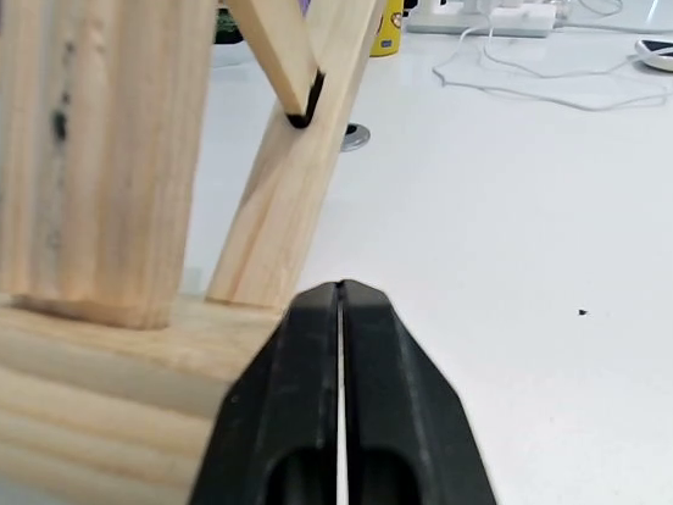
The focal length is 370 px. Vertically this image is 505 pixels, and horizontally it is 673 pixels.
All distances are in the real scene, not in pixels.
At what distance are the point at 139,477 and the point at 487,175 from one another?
305 mm

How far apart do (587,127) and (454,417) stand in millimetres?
391

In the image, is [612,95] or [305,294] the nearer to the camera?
[305,294]

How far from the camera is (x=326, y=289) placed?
0.083 metres

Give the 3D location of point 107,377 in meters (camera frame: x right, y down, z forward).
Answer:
(-0.052, 0.029, 0.081)

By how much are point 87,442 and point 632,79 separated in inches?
22.62

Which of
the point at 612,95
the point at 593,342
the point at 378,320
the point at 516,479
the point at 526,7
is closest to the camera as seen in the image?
the point at 378,320

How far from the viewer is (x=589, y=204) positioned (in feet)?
0.891

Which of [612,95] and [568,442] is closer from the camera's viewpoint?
[568,442]

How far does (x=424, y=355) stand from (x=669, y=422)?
6.34 inches

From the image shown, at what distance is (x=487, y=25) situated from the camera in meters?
0.613

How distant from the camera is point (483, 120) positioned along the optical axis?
0.384 metres

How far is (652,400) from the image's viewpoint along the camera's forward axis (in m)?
0.163

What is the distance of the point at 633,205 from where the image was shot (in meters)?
0.267

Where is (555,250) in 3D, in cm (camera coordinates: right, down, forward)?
(13.7, -0.1, 23.8)

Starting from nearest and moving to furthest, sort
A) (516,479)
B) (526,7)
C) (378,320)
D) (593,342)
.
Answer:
(378,320), (516,479), (593,342), (526,7)

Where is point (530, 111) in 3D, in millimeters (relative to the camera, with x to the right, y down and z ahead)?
(195, -141, 391)

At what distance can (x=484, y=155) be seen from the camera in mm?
332

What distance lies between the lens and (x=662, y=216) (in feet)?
0.838

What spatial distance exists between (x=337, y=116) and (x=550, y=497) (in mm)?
168

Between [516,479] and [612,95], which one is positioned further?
[612,95]

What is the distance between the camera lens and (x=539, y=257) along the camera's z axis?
0.770ft

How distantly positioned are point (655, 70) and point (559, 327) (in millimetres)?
442
